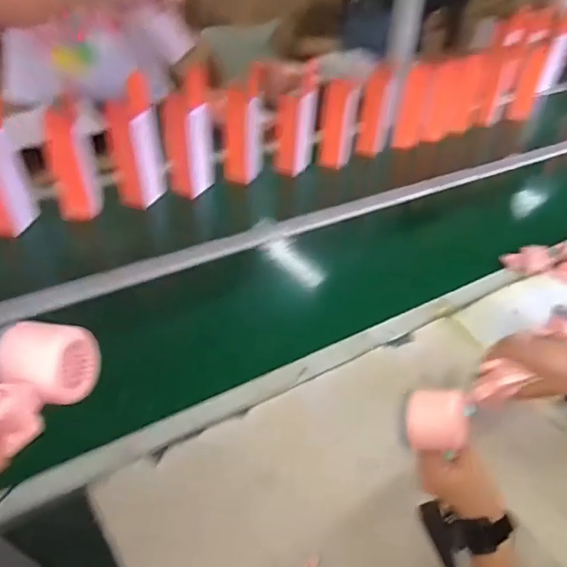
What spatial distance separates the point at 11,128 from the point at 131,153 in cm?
19.1

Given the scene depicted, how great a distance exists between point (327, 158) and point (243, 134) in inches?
8.34

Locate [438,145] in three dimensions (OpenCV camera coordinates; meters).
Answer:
(0.421, -0.358, 1.393)

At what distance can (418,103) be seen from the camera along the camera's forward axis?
4.357ft

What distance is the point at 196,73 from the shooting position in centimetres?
106.0

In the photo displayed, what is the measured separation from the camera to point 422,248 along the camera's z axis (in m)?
1.540

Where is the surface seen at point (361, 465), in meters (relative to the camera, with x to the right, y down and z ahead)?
(0.102, 0.236, 0.613)

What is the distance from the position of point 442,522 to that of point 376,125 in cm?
102.7

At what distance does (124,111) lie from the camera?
39.97 inches

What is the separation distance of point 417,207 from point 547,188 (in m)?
0.772

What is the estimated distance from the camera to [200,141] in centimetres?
107.8

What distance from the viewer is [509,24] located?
71.05 inches

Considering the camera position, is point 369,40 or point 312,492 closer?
point 312,492

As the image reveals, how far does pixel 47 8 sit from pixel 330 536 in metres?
1.185

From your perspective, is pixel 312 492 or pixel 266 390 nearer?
pixel 312 492

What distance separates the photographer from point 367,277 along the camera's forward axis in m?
1.480

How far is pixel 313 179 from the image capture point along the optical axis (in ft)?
4.089

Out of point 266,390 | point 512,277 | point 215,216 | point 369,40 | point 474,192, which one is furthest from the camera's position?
point 369,40

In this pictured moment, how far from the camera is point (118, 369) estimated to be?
746mm

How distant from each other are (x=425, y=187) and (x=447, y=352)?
1.804ft

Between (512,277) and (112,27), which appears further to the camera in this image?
(112,27)

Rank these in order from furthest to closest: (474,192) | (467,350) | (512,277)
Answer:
1. (474,192)
2. (512,277)
3. (467,350)

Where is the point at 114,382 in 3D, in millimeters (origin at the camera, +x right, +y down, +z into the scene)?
(-244, 148, 735)
